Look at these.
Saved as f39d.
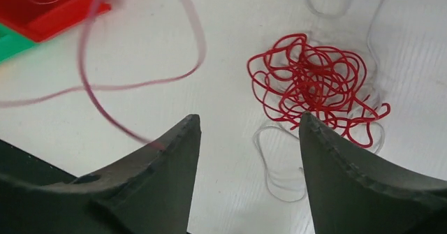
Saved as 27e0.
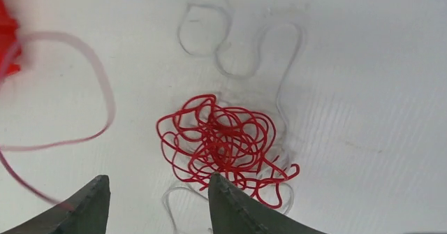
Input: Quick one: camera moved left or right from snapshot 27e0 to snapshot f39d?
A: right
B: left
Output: B: left
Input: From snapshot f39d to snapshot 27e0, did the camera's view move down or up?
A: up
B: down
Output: A: up
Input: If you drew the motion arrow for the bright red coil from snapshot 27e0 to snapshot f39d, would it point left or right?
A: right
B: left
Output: A: right
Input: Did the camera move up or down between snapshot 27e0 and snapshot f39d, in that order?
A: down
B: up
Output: A: down
